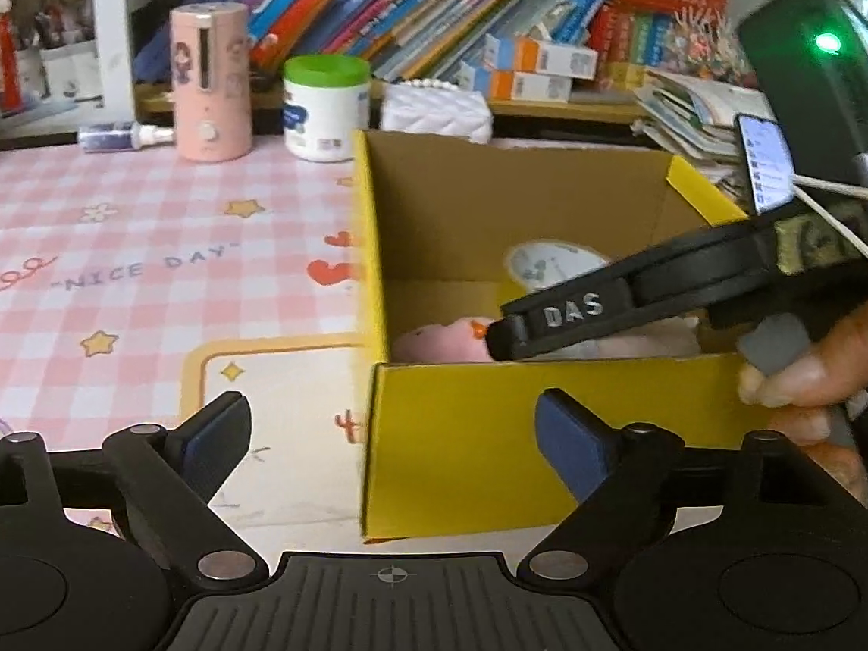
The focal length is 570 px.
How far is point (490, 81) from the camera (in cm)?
69.7
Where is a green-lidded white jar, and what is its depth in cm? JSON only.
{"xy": [327, 90], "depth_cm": 54.6}
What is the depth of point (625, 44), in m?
0.787
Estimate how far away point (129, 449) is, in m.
0.088
